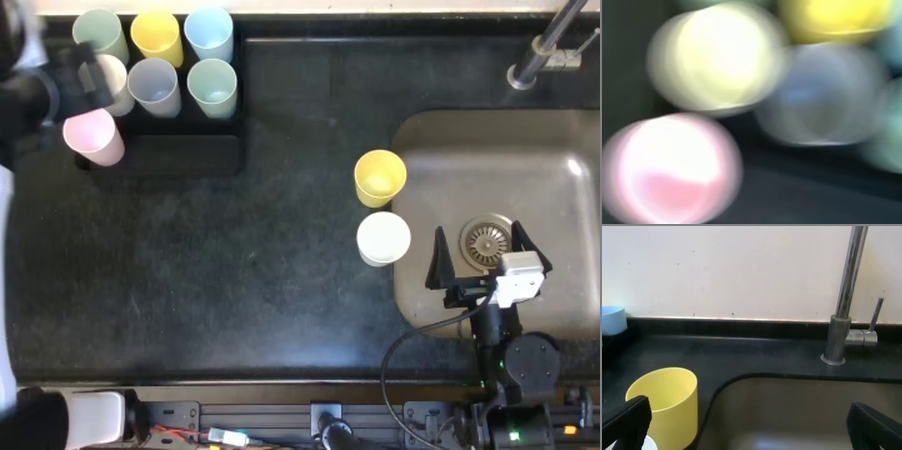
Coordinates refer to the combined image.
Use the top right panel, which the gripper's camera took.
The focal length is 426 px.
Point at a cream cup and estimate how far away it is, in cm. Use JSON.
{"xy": [716, 57], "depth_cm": 29.6}
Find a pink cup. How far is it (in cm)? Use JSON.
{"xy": [668, 170], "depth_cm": 29.9}
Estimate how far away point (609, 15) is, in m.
0.38
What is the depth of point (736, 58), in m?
0.29
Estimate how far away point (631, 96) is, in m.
0.37
